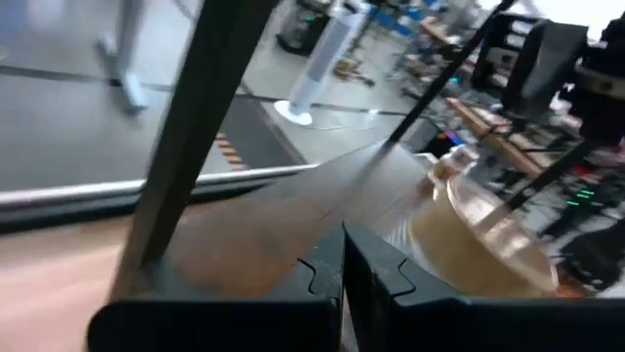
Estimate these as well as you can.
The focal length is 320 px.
Input: In the actual world, the spot at (262, 134) is how far from the spot at (325, 273)? Reply in plain English.
Output: Straight-line distance, the spot at (262, 134) to the spot at (325, 273): 206 cm.
Input: The spot at (172, 63): less than 500 cm from camera? Yes or no?
Output: Yes.
Input: Where along the depth axis is the spot at (585, 75), counting from the camera? Answer in a sentence.
Output: In this image, the depth of the spot at (585, 75) is roughly 19 cm.
Input: I'd like the distance from the camera to the spot at (136, 18). Answer in a sentence.
Output: From the viewpoint of this photo, the spot at (136, 18) is 155 cm away.
Input: What's the depth to the spot at (325, 273)? Answer in a sentence.
Output: From the look of it, the spot at (325, 273) is 7 cm from the camera.
